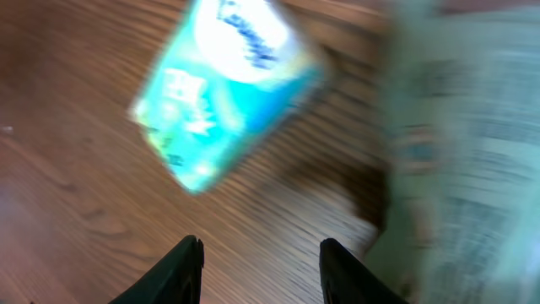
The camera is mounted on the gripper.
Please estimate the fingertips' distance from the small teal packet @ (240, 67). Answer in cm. approx. 6.3 cm
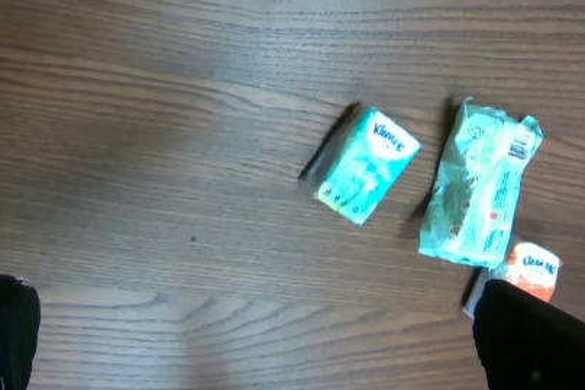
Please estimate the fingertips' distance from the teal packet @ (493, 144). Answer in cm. approx. 30.5 cm
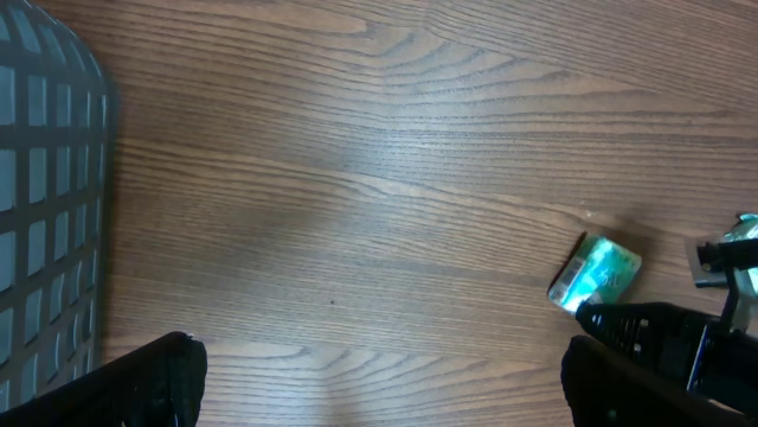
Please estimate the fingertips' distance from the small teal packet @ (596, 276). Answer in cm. approx. 33.1 cm
